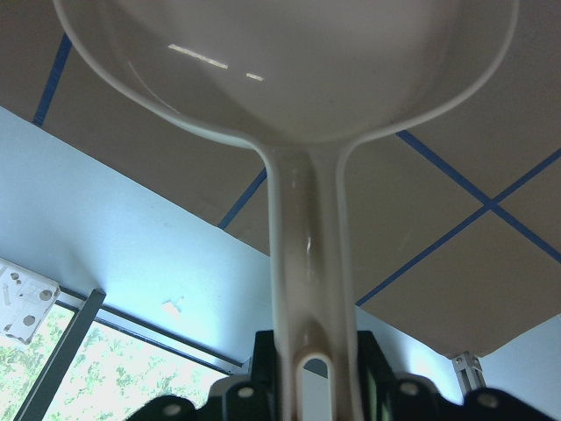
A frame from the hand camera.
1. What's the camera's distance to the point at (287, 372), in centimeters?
13.5 cm
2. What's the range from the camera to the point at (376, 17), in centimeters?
23.1 cm
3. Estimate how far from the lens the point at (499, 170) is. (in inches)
17.5 in
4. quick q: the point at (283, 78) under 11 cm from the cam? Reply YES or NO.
NO
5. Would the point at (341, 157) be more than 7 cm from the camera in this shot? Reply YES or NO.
YES
